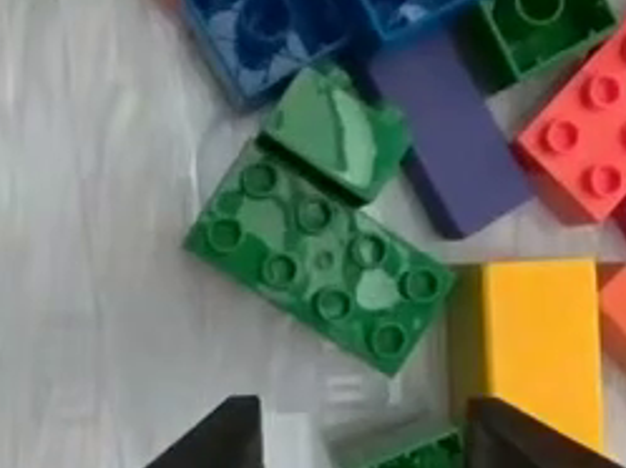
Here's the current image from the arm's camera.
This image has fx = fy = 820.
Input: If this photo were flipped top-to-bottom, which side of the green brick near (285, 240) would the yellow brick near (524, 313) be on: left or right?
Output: right
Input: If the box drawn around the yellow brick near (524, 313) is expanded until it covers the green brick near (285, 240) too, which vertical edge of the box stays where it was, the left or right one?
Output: right
